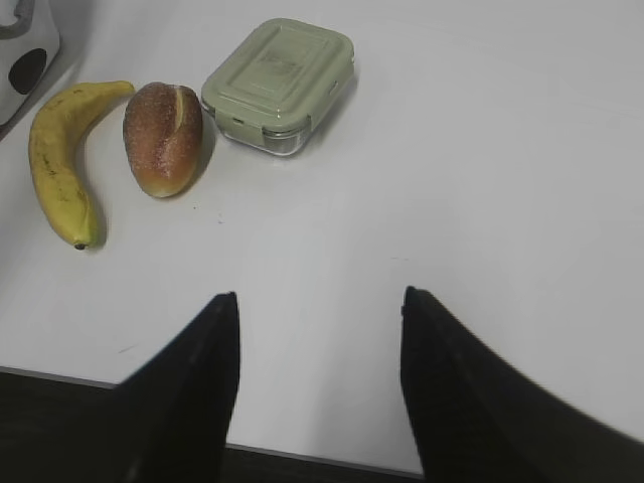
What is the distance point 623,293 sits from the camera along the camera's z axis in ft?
1.218

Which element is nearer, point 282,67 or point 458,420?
point 458,420

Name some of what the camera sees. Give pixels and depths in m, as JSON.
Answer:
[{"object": "banana", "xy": [55, 162], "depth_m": 0.409}]

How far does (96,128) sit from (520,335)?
1.383ft

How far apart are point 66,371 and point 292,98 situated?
0.269 m

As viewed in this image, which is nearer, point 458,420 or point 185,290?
point 458,420

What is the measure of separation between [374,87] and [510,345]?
29.0cm

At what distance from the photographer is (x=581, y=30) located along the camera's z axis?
0.554 metres

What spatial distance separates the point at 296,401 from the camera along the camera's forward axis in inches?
13.09

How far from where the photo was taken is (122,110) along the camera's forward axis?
0.498m

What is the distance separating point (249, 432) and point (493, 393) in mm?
279

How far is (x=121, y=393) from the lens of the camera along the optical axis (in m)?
0.077

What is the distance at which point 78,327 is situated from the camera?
14.40 inches

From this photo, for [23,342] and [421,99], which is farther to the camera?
[421,99]

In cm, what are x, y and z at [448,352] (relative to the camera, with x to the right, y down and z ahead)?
(2.2, 2.3, 8.9)

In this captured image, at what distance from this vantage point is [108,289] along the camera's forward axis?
384 millimetres

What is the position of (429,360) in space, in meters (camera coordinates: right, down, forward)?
(0.020, 0.027, 0.096)

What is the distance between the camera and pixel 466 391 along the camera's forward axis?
0.253 feet
